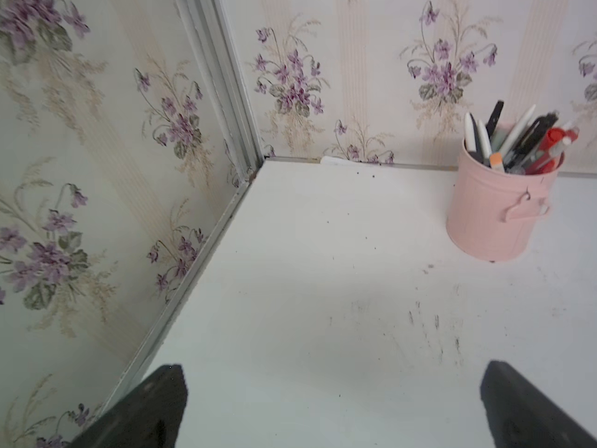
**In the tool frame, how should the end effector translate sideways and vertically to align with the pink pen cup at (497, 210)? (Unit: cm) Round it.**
Shift 16 cm to the right and 6 cm down.

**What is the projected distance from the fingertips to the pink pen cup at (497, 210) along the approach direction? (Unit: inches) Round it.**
8 in or so.

